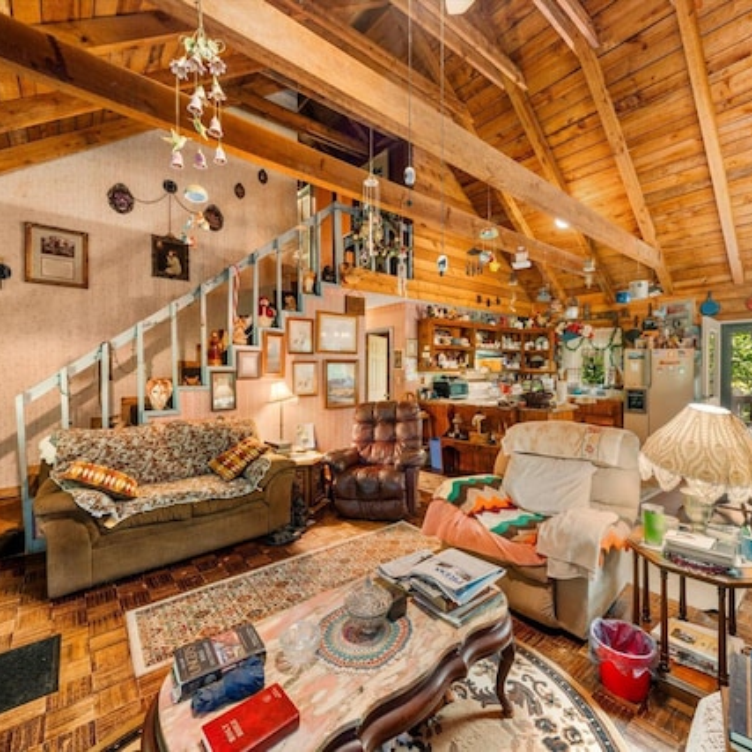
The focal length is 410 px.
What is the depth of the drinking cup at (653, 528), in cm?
188.3
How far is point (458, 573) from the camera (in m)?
1.659
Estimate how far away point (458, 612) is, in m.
1.553
